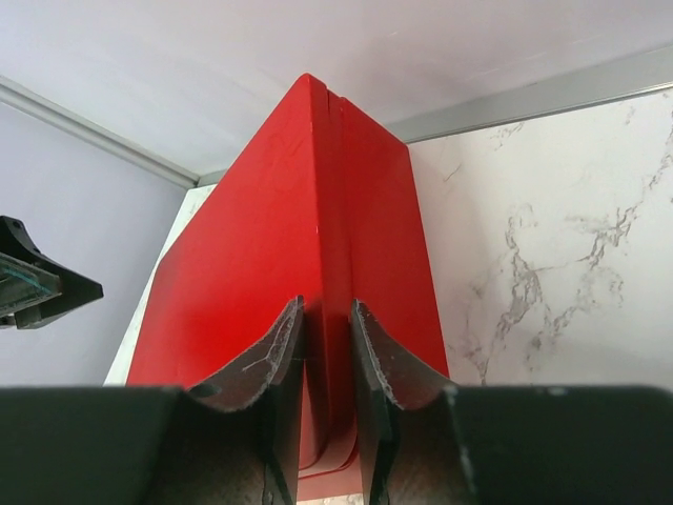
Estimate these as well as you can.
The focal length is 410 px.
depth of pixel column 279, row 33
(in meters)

Approx. 0.263 m

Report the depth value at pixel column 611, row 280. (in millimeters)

Approx. 141 mm

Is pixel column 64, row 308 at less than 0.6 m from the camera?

Yes

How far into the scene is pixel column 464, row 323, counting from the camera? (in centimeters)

Approx. 18.1 cm

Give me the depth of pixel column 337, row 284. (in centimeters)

Approx. 15.1 cm

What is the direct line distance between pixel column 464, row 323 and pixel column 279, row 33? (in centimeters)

Approx. 21.2 cm

